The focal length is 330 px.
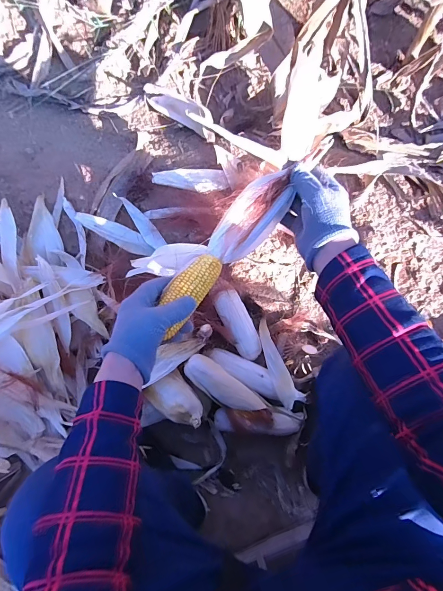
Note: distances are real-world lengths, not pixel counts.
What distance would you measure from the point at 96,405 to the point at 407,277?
67.8 cm

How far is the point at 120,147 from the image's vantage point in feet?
2.419

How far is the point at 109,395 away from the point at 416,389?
0.915 ft

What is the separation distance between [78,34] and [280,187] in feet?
2.559

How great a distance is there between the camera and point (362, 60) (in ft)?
2.303

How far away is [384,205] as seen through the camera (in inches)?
27.21

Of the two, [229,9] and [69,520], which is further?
[229,9]

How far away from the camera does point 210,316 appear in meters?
0.696

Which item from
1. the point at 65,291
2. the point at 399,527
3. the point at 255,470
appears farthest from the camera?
the point at 255,470

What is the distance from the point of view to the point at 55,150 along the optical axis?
0.713 meters

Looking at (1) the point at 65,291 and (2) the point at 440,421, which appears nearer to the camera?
(2) the point at 440,421

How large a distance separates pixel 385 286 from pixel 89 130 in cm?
72.1

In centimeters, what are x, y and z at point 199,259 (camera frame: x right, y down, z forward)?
(-2.9, -4.7, 41.9)

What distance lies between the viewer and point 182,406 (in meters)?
0.607

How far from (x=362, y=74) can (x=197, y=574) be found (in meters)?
0.927

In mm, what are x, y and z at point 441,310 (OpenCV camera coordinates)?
(489, 33, 722)

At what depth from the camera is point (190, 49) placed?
78.1 cm

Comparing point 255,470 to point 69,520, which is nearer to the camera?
point 69,520

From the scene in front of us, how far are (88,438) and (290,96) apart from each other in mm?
699

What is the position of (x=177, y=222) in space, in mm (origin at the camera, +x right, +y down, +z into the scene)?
(-90, -149, 664)

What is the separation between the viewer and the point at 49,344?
0.616m

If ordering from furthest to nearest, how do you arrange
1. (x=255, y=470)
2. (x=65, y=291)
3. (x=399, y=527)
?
(x=255, y=470) → (x=65, y=291) → (x=399, y=527)

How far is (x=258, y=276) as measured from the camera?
720mm
